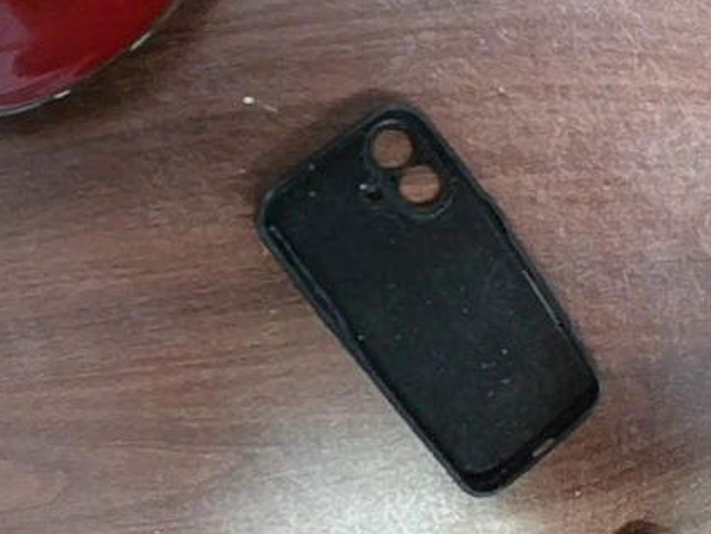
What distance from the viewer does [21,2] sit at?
182mm

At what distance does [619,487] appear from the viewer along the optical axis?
0.233m

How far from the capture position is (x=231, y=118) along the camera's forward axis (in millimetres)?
205

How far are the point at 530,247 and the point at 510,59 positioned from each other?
0.258ft

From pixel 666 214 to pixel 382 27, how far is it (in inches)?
5.87

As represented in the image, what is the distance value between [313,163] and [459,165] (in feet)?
0.181

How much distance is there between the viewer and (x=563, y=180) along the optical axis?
0.223 meters

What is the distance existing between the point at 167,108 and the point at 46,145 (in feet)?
0.167

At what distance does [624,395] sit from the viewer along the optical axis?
0.231m

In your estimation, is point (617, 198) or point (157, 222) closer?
point (157, 222)

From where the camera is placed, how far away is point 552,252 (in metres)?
0.223

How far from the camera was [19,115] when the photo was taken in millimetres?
194

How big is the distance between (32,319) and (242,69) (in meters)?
0.127

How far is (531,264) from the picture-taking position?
0.220m

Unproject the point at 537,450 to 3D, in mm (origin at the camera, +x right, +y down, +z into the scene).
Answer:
(77, 78, 223)

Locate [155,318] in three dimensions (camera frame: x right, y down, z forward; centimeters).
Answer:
(-7.6, 1.9, 20.4)

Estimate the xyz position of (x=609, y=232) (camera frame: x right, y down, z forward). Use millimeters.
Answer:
(109, -16, 227)

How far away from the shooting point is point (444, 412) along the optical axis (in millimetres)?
219

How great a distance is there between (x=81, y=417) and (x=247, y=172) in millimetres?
117

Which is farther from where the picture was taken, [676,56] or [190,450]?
[676,56]

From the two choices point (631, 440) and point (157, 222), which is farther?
point (631, 440)
